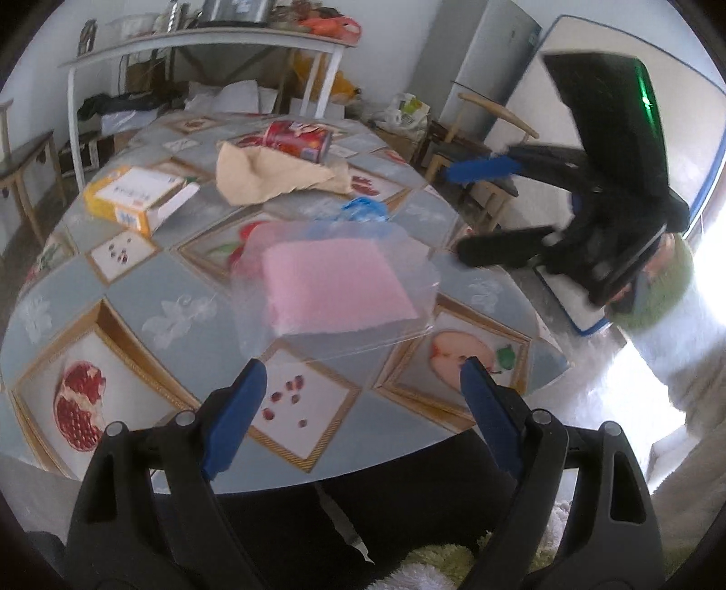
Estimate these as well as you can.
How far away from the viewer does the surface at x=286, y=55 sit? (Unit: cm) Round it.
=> 125 cm.
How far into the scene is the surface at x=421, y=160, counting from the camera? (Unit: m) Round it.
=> 1.70 m.
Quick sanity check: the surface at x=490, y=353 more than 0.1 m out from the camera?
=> Yep.
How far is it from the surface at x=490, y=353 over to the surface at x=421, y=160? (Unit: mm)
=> 1754 mm.
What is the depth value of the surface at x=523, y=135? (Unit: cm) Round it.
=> 142 cm.
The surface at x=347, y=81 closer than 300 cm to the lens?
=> Yep.
